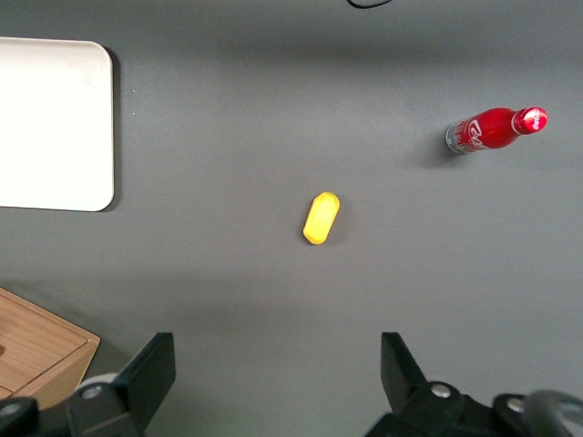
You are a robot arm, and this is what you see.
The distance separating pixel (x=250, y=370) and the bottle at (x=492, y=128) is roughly 52.8cm.
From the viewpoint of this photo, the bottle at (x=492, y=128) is 42.9cm away.
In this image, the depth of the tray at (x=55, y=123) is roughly 56.1cm.
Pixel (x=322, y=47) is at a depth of 53.9cm.
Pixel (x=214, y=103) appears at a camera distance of 55.3cm.
